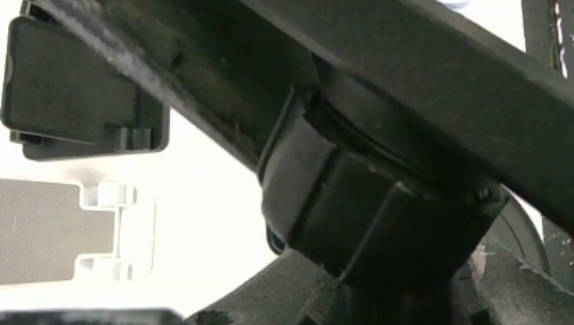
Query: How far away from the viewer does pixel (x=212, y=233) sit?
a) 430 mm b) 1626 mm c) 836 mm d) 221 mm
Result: a
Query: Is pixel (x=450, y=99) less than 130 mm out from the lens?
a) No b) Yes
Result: b
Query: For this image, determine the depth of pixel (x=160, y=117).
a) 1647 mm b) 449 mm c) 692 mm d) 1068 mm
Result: b
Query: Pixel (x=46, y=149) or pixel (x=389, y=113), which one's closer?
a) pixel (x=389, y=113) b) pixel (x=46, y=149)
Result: a
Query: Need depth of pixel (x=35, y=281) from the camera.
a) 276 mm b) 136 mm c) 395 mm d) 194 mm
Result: c
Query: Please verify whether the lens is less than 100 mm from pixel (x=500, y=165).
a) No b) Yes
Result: b
